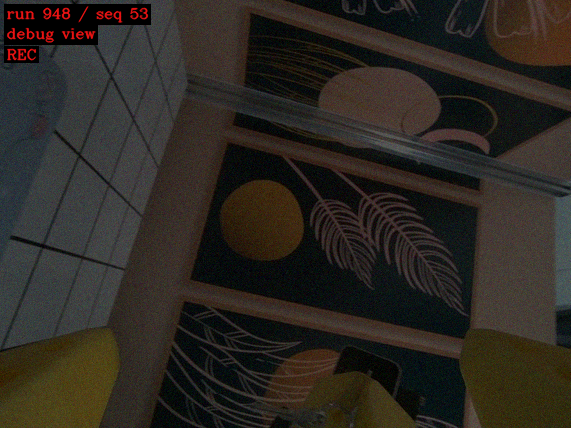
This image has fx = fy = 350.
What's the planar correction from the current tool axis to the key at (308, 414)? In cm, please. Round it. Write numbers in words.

Right by one centimetre, down by seven centimetres

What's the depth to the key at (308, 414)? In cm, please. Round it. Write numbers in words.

Fifteen centimetres

